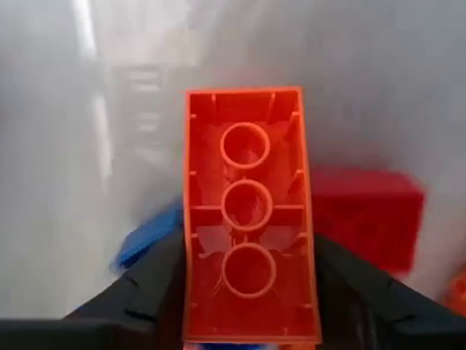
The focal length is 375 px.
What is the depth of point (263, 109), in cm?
9.8
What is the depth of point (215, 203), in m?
0.095
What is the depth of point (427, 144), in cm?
13.3
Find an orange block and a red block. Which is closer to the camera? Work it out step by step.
Orange block: at (247, 210), depth ≈ 9.3 cm
Red block: at (368, 216), depth ≈ 11.5 cm
Compare the depths: 9.3 < 11.5
Answer: orange block
